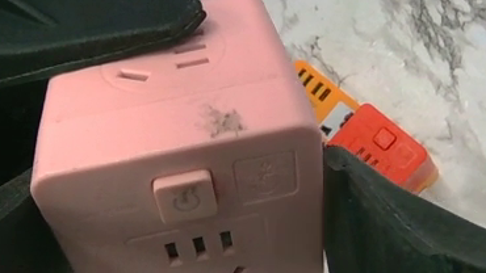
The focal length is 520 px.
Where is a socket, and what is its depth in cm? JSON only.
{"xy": [179, 194], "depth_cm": 10.5}
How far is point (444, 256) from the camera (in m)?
0.069
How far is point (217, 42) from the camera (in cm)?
12.4
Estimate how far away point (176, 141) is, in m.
0.102
